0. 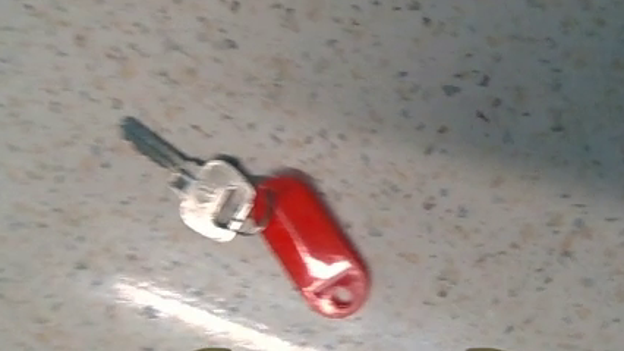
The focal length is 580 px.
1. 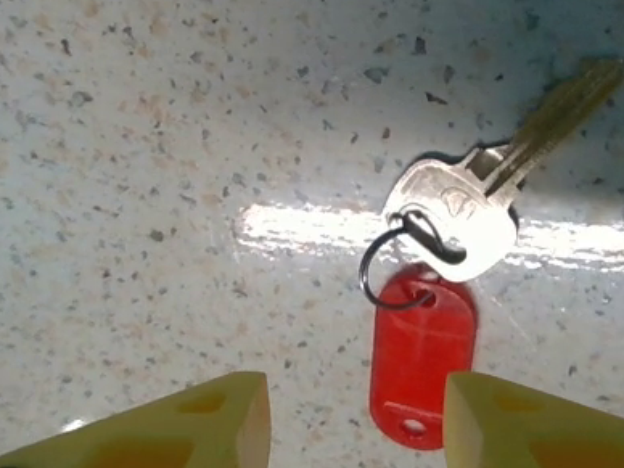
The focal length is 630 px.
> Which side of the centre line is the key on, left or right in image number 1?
right
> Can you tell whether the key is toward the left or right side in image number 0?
left
